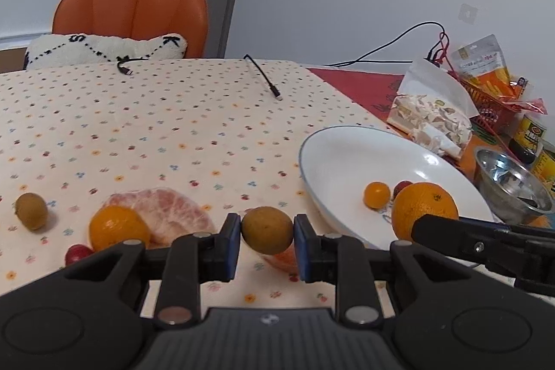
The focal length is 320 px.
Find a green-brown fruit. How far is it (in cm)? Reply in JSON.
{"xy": [266, 226], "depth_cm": 14.0}
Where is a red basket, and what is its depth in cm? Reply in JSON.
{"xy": [497, 113], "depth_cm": 62.0}
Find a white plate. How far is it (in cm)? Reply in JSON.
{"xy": [340, 160], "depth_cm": 32.8}
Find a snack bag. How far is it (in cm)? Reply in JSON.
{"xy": [478, 63], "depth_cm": 70.0}
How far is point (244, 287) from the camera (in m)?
0.195
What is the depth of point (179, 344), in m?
0.050
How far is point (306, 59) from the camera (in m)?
1.348
